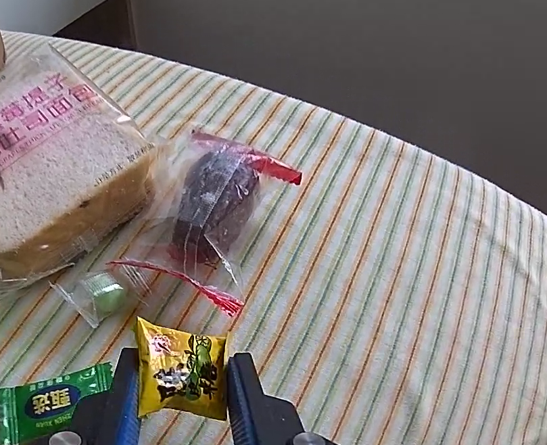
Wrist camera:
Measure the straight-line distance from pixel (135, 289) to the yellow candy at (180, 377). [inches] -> That's roughly 2.5 in.
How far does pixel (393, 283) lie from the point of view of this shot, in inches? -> The camera is 7.2 in from pixel (393, 283).
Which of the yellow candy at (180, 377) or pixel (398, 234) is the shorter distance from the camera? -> The yellow candy at (180, 377) is closer.
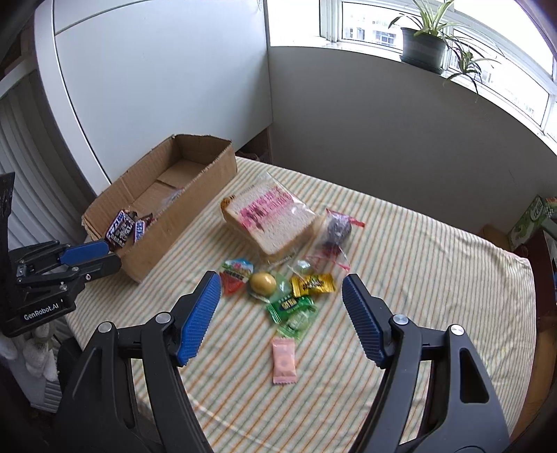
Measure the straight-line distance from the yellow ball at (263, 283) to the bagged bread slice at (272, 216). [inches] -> That's roughly 3.2 in.
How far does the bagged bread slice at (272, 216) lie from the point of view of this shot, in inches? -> The camera is 10.2 in from the bagged bread slice at (272, 216).
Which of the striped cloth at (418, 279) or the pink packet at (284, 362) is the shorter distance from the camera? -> The pink packet is closer.
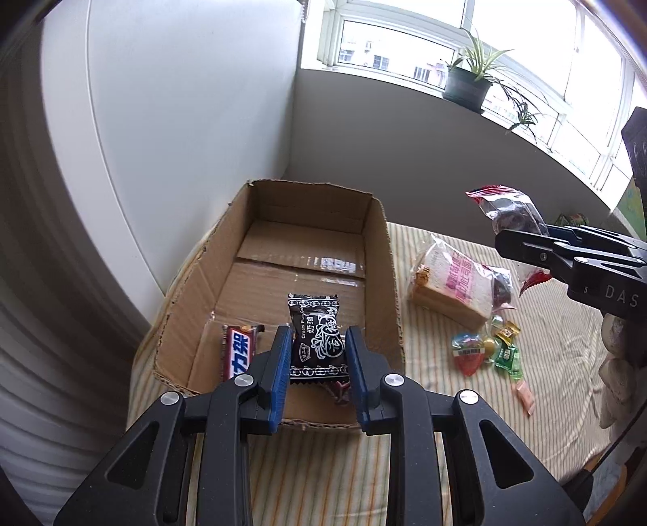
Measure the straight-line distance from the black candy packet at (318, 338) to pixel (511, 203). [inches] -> That's roughly 6.0 in.
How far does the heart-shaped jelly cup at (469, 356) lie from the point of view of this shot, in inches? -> The camera is 8.4 in from the heart-shaped jelly cup at (469, 356).
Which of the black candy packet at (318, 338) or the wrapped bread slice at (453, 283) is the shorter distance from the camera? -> The black candy packet is closer.
